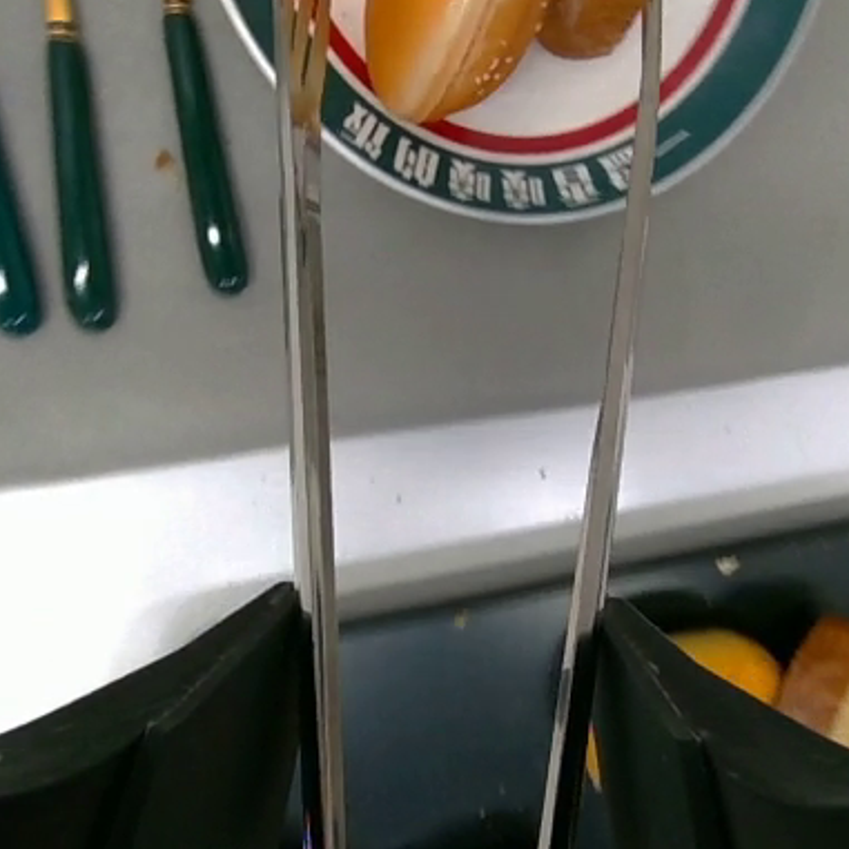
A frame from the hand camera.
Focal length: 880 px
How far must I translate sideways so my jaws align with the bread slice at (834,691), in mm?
Roughly 149 millimeters to the right.
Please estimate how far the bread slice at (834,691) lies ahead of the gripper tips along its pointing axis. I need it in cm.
Estimated 8.8 centimeters.
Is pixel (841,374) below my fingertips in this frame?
No.
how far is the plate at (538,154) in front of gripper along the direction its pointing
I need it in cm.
19.0 centimeters from the fingertips.
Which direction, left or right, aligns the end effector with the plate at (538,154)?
The plate at (538,154)? right.
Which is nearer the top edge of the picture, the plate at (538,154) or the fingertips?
The plate at (538,154) is closer to the top edge than the fingertips.
